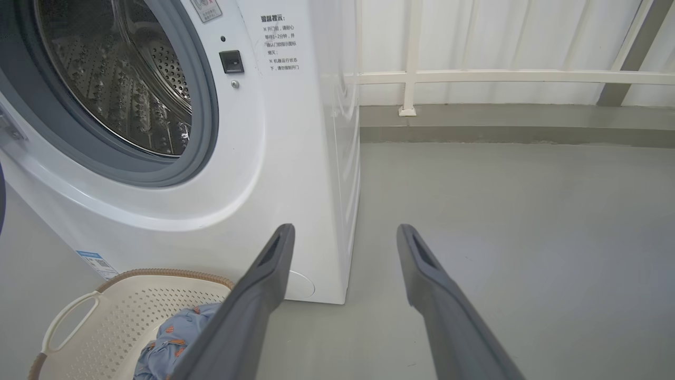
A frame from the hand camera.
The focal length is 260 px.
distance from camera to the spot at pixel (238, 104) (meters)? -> 0.285 m
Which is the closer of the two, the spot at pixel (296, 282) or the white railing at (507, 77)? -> the spot at pixel (296, 282)
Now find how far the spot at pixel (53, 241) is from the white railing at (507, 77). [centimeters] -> 153.4 cm
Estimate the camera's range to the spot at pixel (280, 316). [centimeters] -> 50.1 cm
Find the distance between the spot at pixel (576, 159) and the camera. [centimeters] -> 83.0 cm
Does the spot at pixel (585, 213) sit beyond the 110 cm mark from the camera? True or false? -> false
